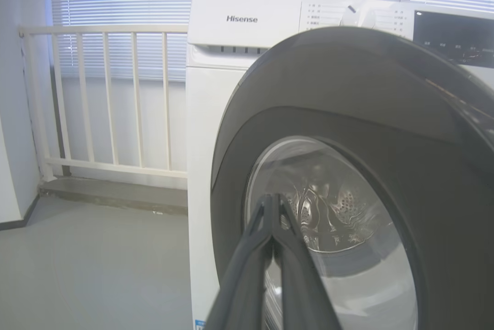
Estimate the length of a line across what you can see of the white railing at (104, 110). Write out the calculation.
Physical span: about 73.7 cm
Opposite edges: (103, 25), (105, 170)
Apparent span = sqrt((105 - 103)^2 + (170 - 25)^2) = 145 px
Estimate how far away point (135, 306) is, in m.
0.70
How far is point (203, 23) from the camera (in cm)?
40.1
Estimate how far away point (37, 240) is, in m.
0.94
